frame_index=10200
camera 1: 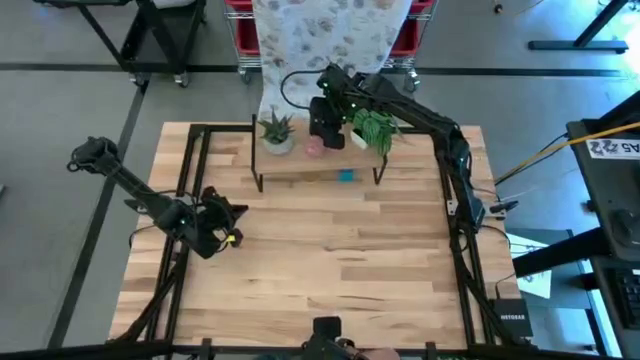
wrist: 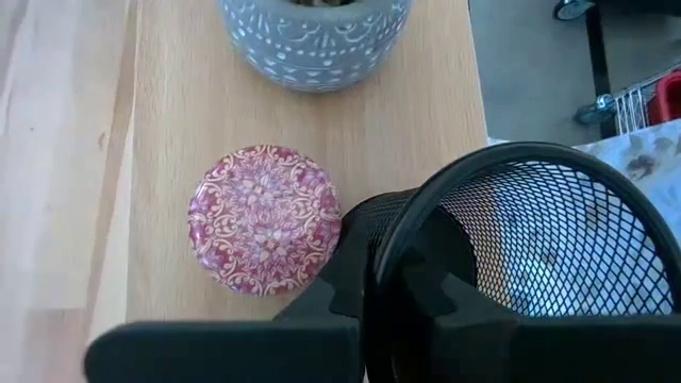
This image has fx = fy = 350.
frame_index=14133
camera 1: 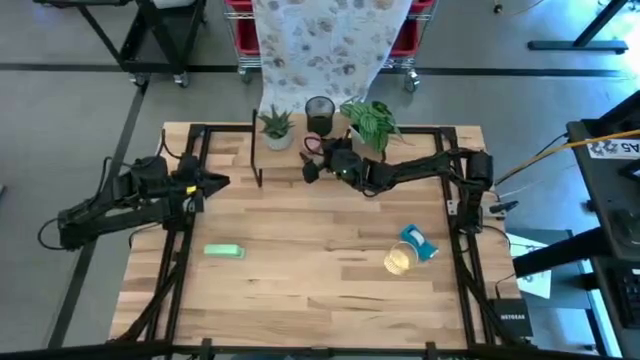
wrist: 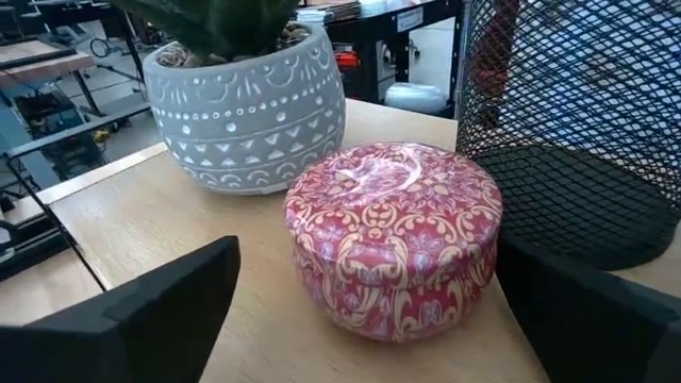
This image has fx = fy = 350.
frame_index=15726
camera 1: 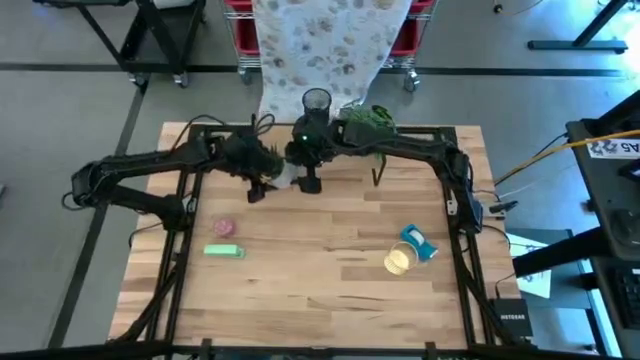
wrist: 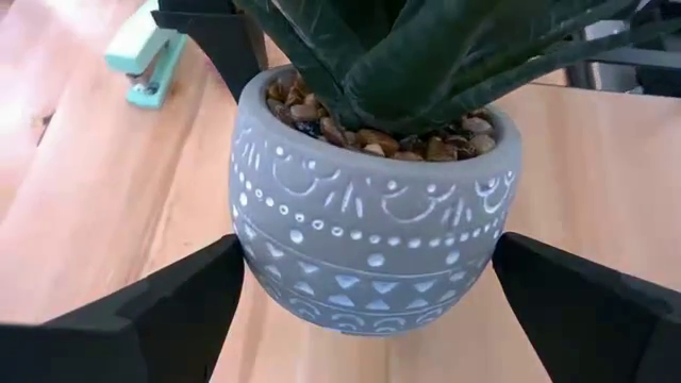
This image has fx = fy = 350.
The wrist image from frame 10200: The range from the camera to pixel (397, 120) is 36.5 cm.
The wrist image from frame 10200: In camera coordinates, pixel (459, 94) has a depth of 38.2 cm.
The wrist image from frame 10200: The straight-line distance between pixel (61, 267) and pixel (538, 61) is 142.4 cm.
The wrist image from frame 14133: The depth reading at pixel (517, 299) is 9.4 cm.
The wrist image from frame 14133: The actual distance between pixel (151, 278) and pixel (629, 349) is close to 9.5 cm.
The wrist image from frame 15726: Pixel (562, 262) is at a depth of 8.2 cm.
